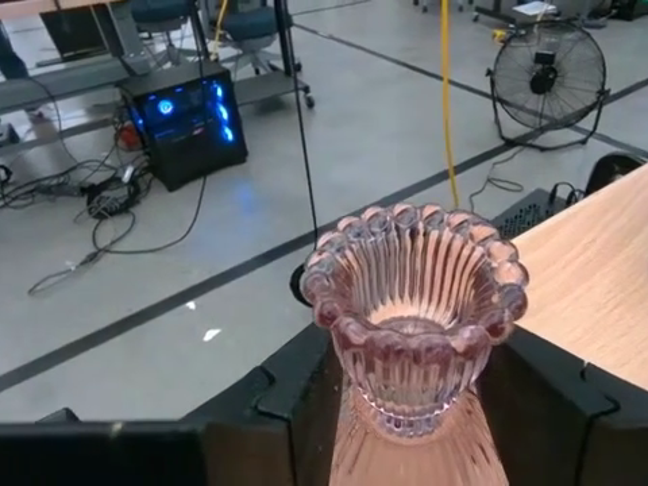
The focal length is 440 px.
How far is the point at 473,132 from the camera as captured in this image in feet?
7.947

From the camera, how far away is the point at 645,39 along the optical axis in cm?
334.7

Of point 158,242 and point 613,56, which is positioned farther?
point 613,56

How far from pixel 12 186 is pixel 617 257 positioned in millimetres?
2761

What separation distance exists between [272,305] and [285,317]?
81mm

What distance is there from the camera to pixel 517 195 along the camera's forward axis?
193.2 centimetres

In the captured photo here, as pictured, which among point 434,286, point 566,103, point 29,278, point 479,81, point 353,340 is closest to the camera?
point 353,340

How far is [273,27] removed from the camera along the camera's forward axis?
2.938 metres

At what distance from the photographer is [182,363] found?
4.637 feet

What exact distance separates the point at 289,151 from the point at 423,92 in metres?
1.093

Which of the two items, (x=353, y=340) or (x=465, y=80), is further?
(x=465, y=80)

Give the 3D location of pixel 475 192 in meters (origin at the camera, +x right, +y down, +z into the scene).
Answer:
(0.710, -0.236, 1.983)

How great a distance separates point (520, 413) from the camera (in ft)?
0.246

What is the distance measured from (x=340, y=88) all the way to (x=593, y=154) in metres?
1.691

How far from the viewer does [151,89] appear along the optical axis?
2.004 m

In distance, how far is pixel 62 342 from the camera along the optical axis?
1548 mm

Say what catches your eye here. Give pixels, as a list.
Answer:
- pink glass holder [413, 324]

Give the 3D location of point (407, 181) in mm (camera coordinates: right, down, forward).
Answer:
(407, -298, 2102)
